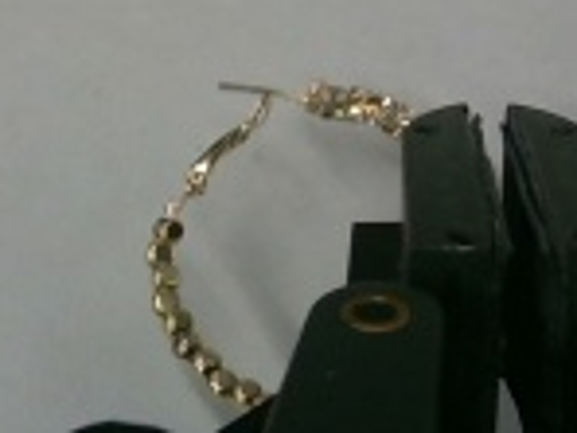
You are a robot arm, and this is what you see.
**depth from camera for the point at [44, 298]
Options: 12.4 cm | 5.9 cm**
12.4 cm

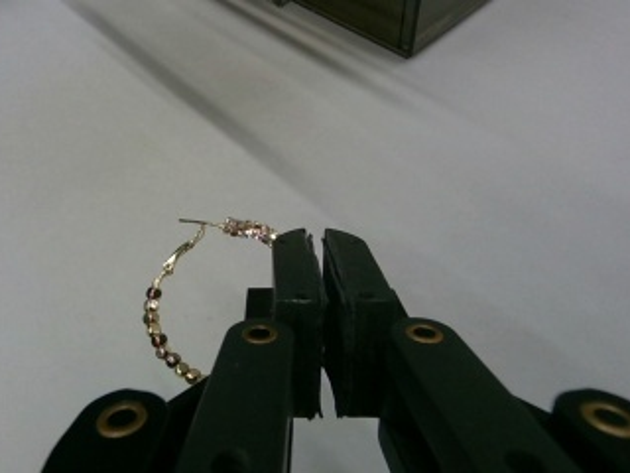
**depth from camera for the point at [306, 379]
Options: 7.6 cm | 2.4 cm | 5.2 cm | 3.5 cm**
7.6 cm

